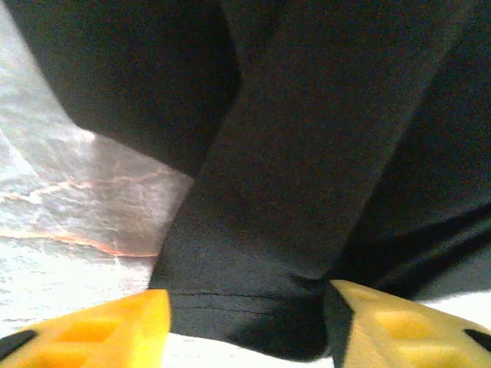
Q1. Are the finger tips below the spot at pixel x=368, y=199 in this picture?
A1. yes

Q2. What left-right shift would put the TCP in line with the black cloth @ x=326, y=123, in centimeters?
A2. right by 1.9

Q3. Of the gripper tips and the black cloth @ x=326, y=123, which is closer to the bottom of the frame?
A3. the gripper tips

